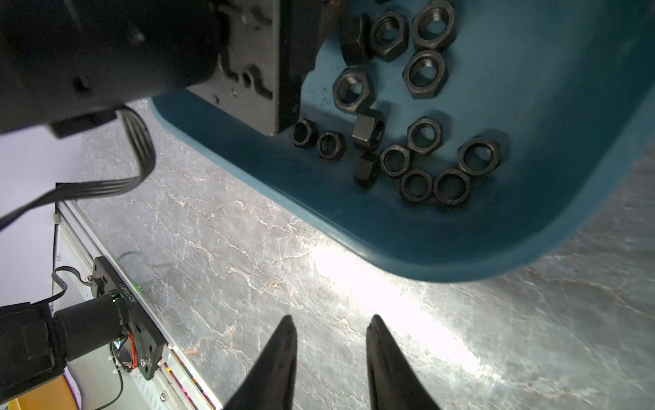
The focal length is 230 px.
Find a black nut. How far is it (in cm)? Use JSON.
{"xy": [351, 101], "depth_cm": 14.9}
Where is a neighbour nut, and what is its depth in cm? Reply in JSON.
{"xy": [369, 123], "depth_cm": 12.9}
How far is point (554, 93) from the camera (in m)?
0.104
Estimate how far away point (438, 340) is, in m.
0.138
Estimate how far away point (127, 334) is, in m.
0.320
